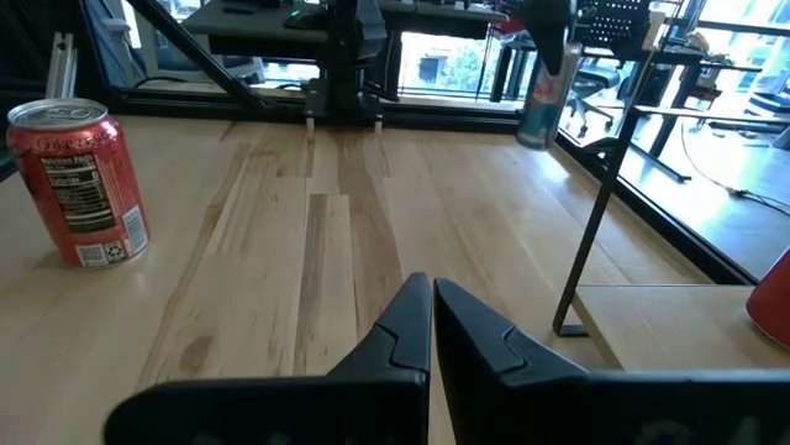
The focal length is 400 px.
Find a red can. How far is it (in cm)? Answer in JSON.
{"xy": [67, 142], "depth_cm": 26.3}
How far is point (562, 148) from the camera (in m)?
0.68
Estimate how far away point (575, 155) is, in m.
0.65
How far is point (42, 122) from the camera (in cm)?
26.3
